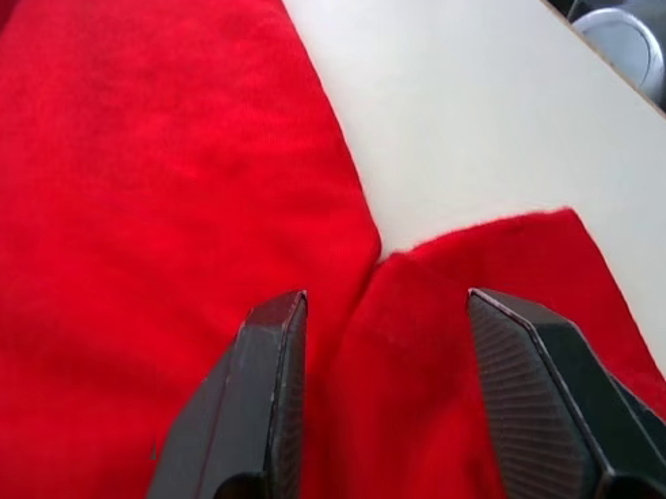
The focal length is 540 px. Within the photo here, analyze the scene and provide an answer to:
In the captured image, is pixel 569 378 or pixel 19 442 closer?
pixel 569 378

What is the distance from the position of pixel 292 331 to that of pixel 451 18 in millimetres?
152

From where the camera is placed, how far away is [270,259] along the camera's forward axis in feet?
0.415

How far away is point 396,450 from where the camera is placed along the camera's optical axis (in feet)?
0.325

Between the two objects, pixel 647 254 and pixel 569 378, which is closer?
pixel 569 378

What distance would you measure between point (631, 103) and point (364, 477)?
138mm

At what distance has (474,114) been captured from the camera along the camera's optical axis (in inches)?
6.34

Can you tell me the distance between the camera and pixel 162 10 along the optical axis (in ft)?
0.630

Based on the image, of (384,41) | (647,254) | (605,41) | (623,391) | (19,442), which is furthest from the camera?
(605,41)

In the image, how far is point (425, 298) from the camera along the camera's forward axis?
115 millimetres

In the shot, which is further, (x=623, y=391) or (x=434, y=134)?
(x=434, y=134)

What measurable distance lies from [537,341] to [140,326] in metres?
0.080

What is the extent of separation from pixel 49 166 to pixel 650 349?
156mm

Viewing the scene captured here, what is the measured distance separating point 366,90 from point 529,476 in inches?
4.87

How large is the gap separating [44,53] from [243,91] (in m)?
0.070

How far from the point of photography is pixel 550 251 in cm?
12.9

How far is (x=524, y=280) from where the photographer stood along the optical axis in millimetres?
122

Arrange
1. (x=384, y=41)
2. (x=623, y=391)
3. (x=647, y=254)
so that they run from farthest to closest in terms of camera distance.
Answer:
(x=384, y=41) > (x=647, y=254) > (x=623, y=391)

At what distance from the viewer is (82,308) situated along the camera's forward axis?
0.377 ft

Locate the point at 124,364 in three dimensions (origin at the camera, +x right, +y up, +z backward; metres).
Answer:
(-0.042, -0.023, -0.107)

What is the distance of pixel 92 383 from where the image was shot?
4.12 inches

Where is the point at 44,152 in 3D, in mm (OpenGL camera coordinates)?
(-81, 27, -149)

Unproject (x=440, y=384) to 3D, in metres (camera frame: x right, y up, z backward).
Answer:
(0.021, -0.027, -0.106)
